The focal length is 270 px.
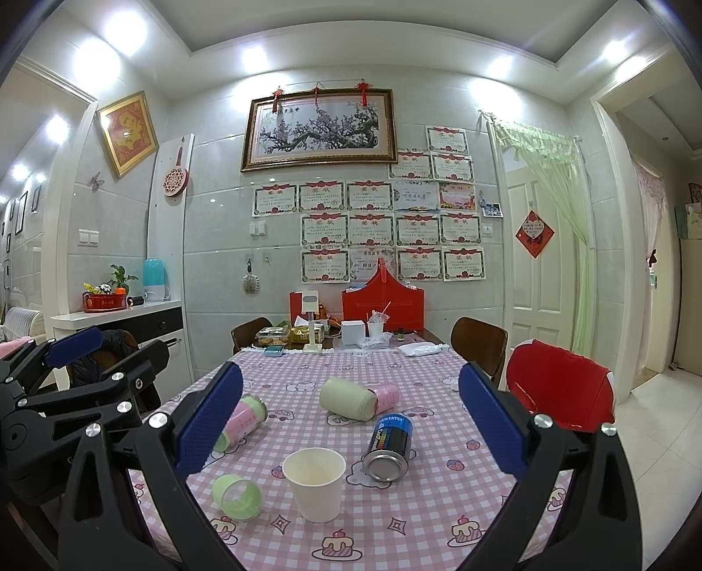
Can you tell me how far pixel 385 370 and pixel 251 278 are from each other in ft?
3.45

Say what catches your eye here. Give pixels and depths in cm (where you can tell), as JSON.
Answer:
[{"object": "blue can", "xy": [388, 445], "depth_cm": 32.6}, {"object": "small green cup", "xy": [238, 496], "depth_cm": 23.7}, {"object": "red chair", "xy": [561, 390], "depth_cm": 50.9}, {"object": "table", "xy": [395, 527]}]

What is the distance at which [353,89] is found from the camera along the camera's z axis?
1441 millimetres

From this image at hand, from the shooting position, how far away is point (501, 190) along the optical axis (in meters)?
1.46

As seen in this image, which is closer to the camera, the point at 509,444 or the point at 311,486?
the point at 509,444

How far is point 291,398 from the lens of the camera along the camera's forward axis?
0.62 metres

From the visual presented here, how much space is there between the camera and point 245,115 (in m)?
1.49

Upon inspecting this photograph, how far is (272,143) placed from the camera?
148.2cm

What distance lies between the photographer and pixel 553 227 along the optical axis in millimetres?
1763

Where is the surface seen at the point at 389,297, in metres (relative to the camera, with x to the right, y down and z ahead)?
(0.195, 0.051, 1.308)

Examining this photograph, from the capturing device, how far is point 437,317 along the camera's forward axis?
4.965 ft

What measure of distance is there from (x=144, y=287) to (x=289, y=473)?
5.521 feet

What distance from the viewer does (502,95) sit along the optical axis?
4.681 feet

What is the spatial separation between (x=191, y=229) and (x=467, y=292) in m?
1.78

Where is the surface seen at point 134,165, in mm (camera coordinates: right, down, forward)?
(-1446, -817, 1260)

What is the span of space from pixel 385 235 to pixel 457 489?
1353 mm

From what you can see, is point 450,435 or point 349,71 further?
point 349,71

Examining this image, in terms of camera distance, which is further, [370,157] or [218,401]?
[370,157]
